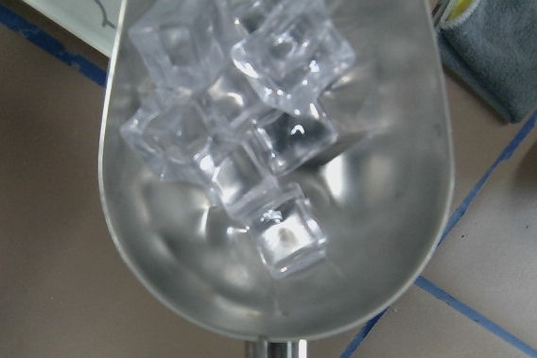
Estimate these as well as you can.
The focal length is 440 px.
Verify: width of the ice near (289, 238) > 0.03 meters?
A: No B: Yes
A
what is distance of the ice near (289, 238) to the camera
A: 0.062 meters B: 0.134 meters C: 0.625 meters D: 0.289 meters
B
